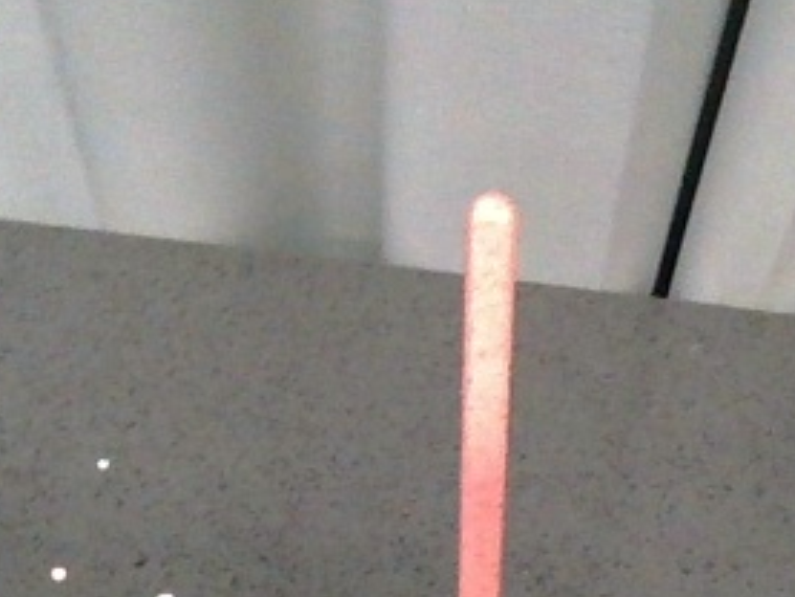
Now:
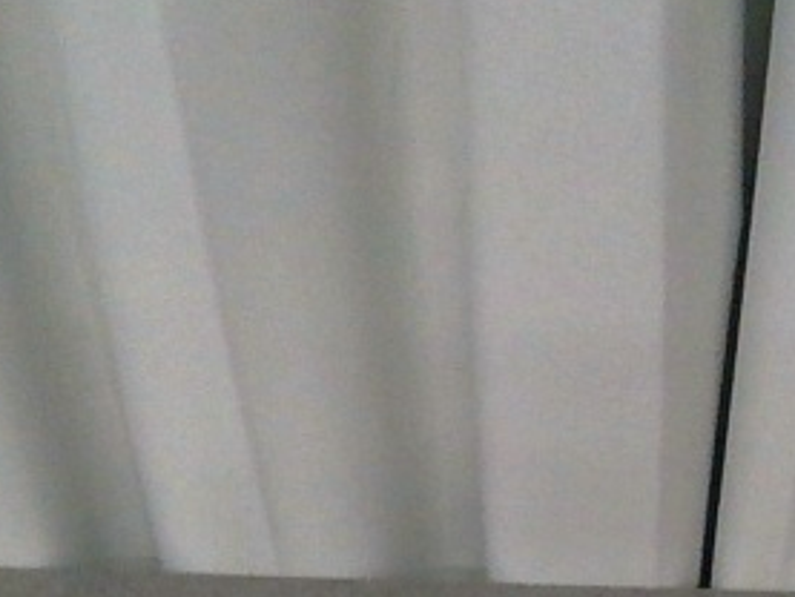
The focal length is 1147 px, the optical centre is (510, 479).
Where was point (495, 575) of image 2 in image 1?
[392, 256]
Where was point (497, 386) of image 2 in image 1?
out of view
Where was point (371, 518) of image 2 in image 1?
[227, 162]
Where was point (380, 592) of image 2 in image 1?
[235, 266]
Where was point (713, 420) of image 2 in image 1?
[709, 68]
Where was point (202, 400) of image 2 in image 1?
out of view
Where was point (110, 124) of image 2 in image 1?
out of view
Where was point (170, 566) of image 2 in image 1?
out of view
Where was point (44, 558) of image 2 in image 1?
out of view
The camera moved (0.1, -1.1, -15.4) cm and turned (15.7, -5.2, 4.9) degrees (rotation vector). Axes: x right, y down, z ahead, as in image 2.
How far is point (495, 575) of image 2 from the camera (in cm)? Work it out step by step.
Same point in image 1: (392, 256)
Lens distortion: small
With the camera's turn undone = (392, 256) rotated by (-15.7, 5.2, -4.9) degrees = (493, 580)
Disparity in y = 580 − 575 = 5 px, too small to triangulate
Depth ≈ 66.9 cm
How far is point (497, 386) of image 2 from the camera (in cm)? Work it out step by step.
Same point in image 1: out of view, so can't triangulate
Depth ≈ 59.6 cm
